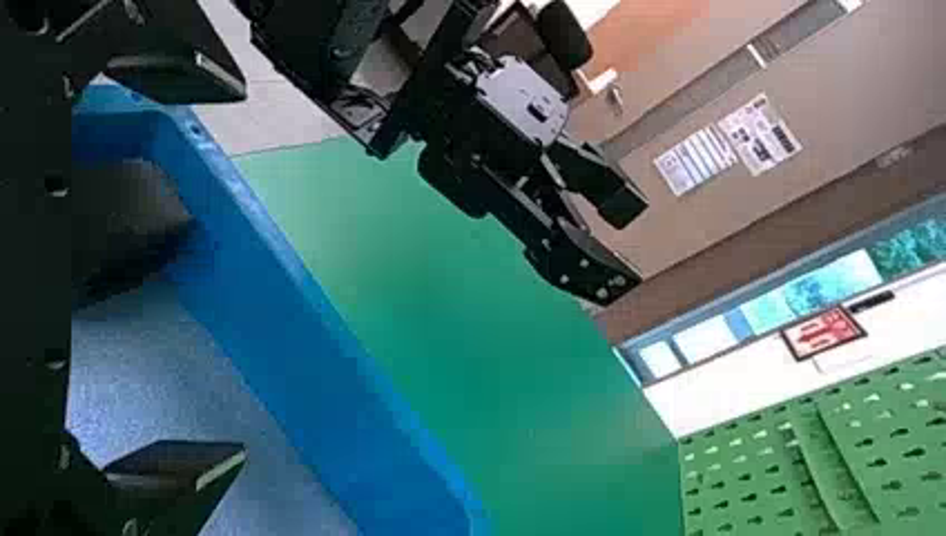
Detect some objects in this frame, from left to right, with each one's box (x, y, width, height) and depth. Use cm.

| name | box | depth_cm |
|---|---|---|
| blue plastic bin | [74, 87, 415, 449] | 31.9 |
| green perforated board | [680, 351, 266, 185] | 77.3 |
| red framed sign | [781, 306, 87, 56] | 127.7 |

